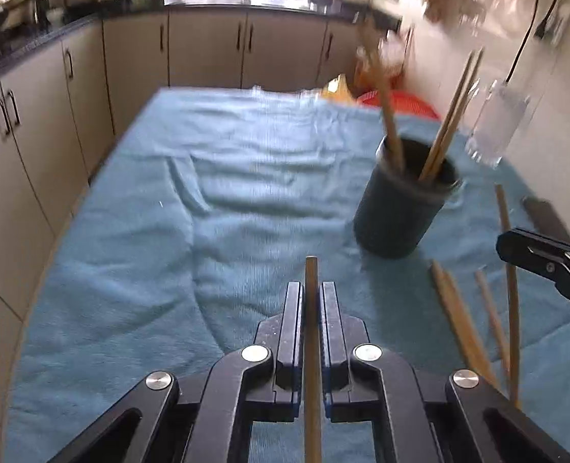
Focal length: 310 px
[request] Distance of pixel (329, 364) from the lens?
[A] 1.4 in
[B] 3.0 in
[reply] [B]
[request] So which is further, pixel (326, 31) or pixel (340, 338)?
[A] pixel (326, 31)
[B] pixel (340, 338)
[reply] [A]
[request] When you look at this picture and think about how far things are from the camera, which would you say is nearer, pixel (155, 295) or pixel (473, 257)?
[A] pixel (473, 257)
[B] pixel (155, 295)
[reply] [B]
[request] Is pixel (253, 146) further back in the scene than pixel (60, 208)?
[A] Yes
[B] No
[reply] [B]
